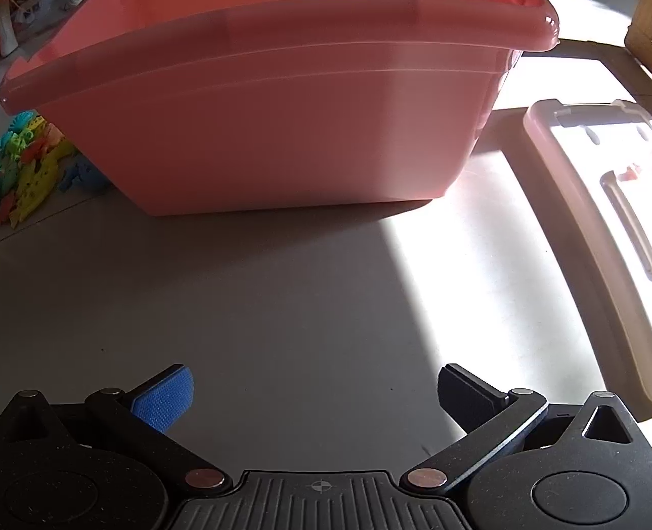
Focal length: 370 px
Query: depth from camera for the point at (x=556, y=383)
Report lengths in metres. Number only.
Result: 0.201
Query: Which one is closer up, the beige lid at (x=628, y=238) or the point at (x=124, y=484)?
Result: point at (x=124, y=484)
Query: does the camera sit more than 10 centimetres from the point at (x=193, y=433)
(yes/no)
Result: yes
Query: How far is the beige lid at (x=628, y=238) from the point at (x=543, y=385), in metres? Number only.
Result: 0.135
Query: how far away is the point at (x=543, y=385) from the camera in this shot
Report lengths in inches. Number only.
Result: 7.9
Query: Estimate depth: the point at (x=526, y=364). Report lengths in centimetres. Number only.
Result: 20.9
